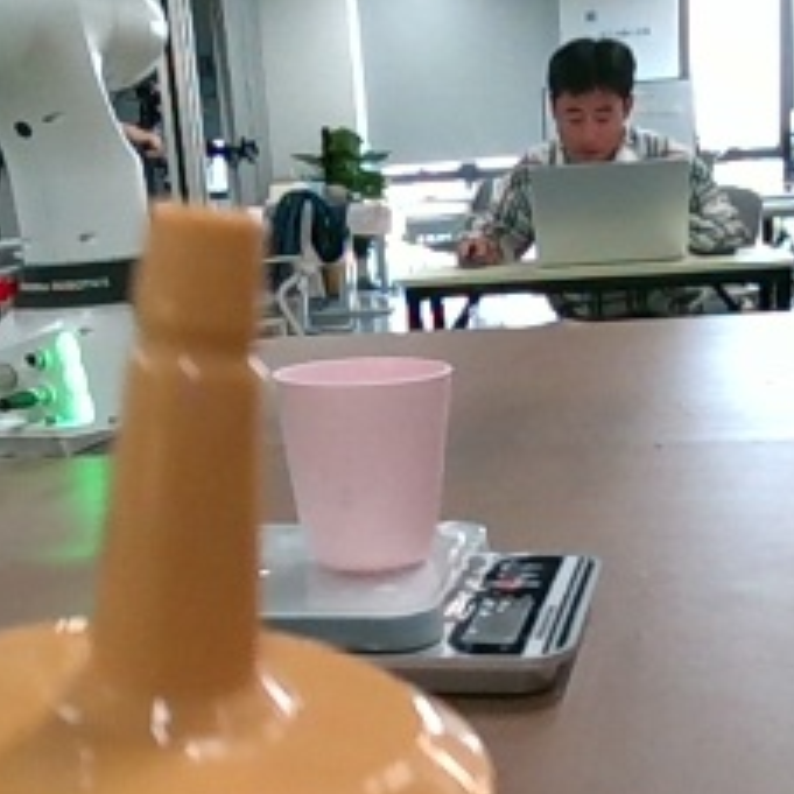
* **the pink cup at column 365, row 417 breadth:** 6 centimetres
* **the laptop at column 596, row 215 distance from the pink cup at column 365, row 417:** 233 centimetres
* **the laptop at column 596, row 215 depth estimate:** 276 centimetres
